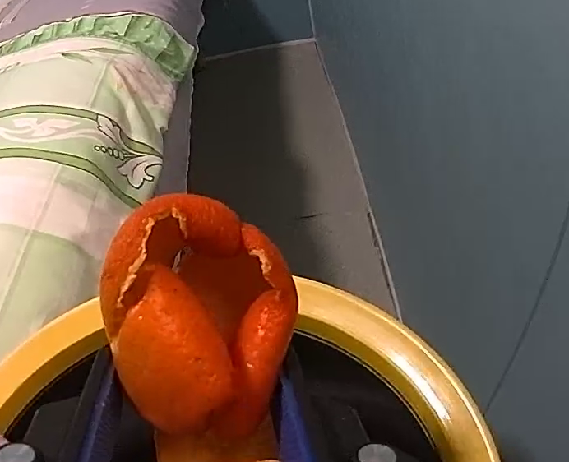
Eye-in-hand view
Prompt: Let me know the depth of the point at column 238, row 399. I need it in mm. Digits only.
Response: 110

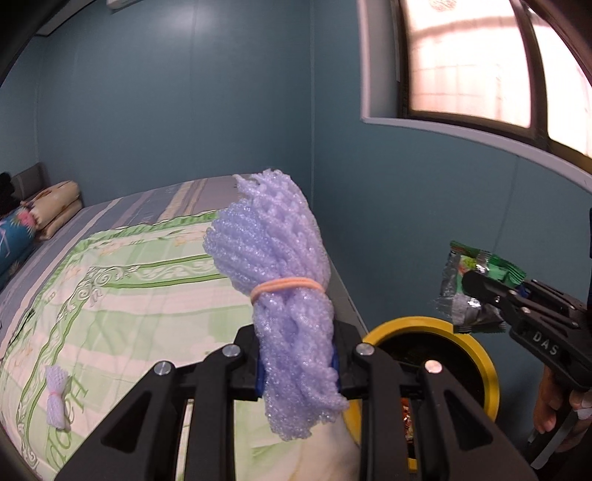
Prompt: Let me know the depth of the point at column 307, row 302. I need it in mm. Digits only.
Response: 92

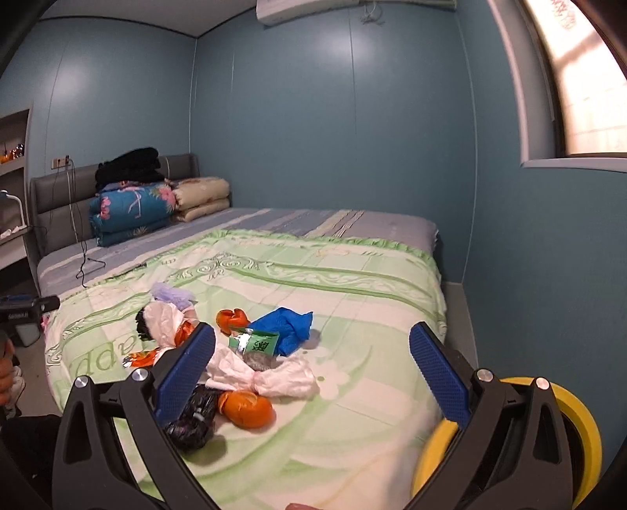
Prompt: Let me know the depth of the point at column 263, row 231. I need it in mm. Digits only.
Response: 1223

